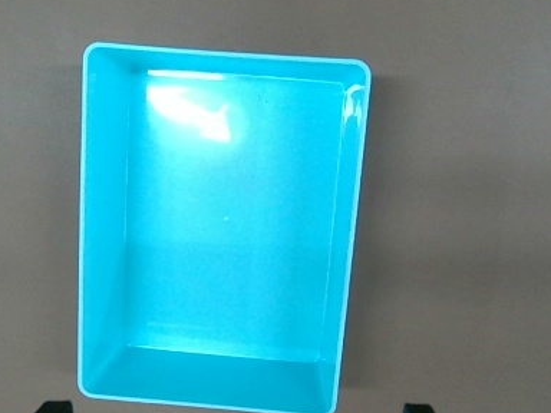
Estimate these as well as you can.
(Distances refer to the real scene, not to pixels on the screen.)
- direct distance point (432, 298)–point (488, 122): 0.193 m
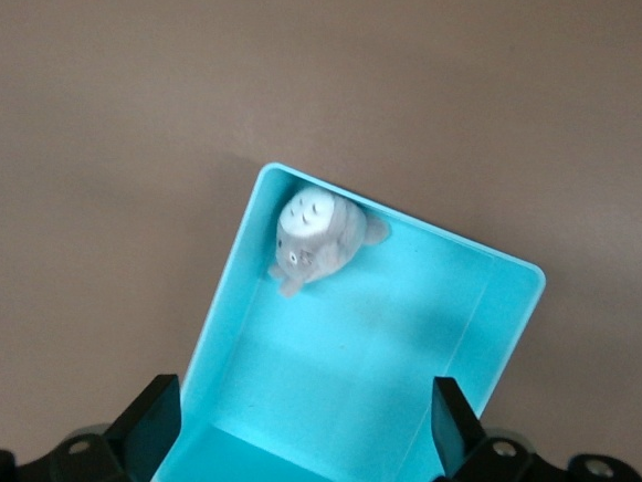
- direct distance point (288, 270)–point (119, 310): 0.228 m
